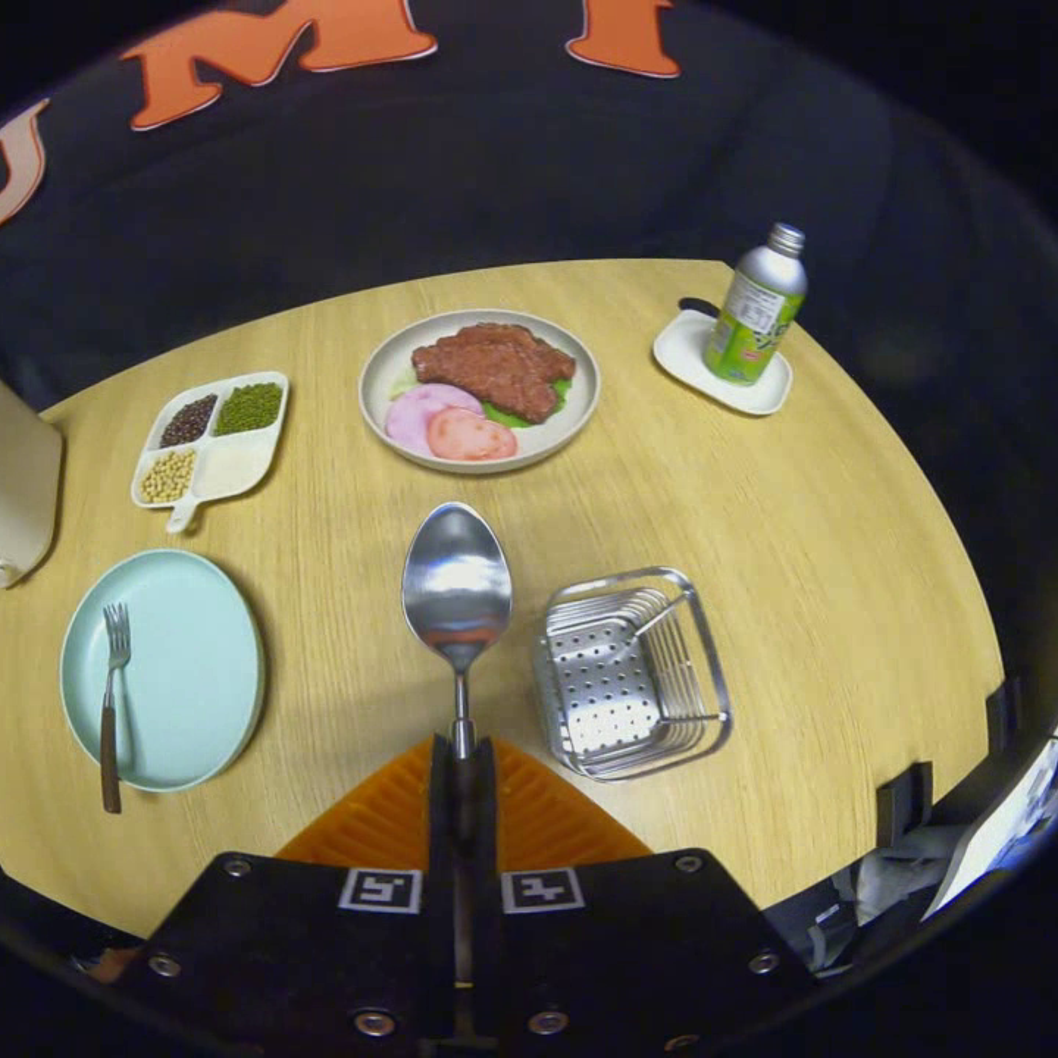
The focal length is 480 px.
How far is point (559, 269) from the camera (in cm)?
48.7
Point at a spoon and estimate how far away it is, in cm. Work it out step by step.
Location: (457, 595)
Endpoints: (413, 631), (503, 631)
Apparent size = 503 - 413 = 90 px
Physical size ≈ 2.9 cm
Distance = focal length · physical size / apparent size = 480 · 2.9 / 90 = 15.5 cm
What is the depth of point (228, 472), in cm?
38.1
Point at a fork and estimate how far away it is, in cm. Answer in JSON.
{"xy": [112, 703], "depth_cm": 27.5}
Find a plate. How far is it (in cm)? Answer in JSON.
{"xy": [181, 661], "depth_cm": 30.9}
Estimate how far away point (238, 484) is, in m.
0.373
